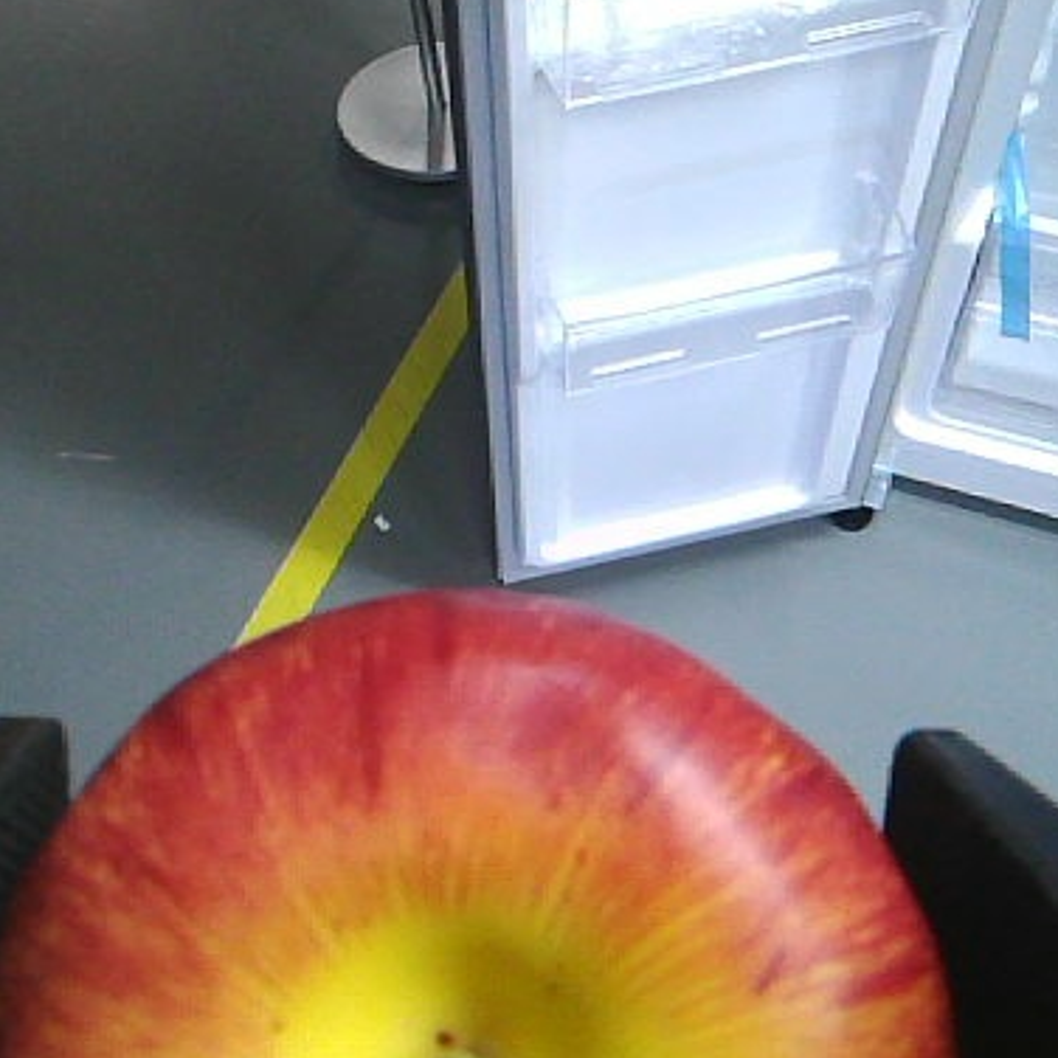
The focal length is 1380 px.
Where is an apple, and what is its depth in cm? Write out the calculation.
Position in the image: (454, 896)
Edges: (18, 894), (910, 894)
Span in the image = 910 - 18 = 892 px
Physical span ≈ 6.1 cm
Depth = focal length × physical span / span in the image = 1380 × 6.1 / 892 = 9.4 cm
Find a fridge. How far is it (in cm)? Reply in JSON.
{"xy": [960, 170], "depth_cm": 107.5}
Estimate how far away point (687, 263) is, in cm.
106.6
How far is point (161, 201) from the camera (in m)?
1.830
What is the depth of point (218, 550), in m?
1.478
